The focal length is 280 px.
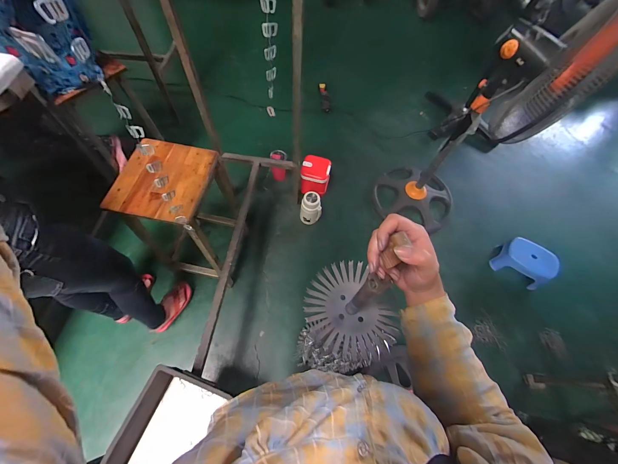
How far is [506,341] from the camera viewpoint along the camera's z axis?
4.381 ft

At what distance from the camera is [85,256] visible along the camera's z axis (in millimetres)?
686

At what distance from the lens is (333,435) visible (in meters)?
0.226

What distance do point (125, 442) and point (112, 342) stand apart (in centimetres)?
58.8

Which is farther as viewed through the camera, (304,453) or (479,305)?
(479,305)

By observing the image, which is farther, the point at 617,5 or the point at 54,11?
the point at 617,5

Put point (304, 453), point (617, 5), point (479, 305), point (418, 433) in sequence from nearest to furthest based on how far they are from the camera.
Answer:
1. point (304, 453)
2. point (418, 433)
3. point (617, 5)
4. point (479, 305)

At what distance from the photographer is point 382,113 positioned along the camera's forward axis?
2.098 m

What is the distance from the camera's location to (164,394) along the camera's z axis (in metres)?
0.863

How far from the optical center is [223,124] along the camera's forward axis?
194.9 cm

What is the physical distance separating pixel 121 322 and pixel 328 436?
4.393ft

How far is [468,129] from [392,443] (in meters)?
1.258

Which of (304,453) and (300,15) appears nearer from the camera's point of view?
(304,453)

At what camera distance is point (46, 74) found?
99.0 centimetres

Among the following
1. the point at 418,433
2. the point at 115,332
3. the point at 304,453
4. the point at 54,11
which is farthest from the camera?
the point at 115,332

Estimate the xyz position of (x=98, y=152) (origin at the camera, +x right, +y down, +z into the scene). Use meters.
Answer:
(-0.962, -0.365, 1.271)

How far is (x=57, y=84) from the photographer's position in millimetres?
1019

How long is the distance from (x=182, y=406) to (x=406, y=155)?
175.5 cm

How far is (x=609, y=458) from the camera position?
0.458m

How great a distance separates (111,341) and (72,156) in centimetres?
81.9

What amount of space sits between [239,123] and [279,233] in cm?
89.9

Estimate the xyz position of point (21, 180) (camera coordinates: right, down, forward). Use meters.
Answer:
(-1.139, -0.205, 1.103)

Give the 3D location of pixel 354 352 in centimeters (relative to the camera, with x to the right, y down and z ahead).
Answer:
(9.6, 24.7, 57.2)
